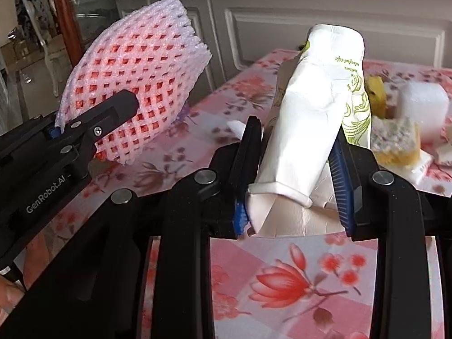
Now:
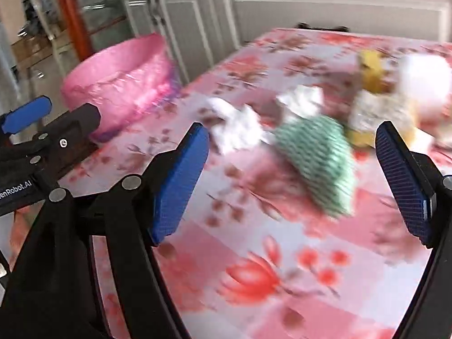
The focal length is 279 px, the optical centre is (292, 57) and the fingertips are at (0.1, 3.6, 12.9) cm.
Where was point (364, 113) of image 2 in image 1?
[375, 137]
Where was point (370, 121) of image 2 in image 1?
[380, 143]
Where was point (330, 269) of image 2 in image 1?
[351, 271]
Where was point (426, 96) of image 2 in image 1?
[427, 120]
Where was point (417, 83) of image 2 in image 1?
[418, 108]
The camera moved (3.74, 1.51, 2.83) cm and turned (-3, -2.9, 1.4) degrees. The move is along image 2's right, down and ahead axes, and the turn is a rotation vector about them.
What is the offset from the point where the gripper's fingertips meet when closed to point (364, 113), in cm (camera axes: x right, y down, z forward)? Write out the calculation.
Match in image 1: (375, 137)
Lens distortion: too large to triangulate
Depth ≈ 25.6 cm
Right of the camera ≈ 6.8 cm
Down from the camera ≈ 5.4 cm
Offset = (right, down, depth) - fingertips = (6.8, 5.4, 25.6) - (0.1, 3.6, 12.9) = (6.7, 1.8, 12.7) cm
Would closing now pinch that exact spot? no
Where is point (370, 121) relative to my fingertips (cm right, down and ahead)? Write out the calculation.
Match in image 1: (380, 143)
Lens distortion: too large to triangulate
Depth ≈ 24.9 cm
Right of the camera ≈ 7.3 cm
Down from the camera ≈ 6.0 cm
Offset = (right, down, depth) - fingertips = (7.3, 6.0, 24.9) - (0.1, 3.6, 12.9) = (7.2, 2.4, 12.0) cm
Would closing now pinch that exact spot? no
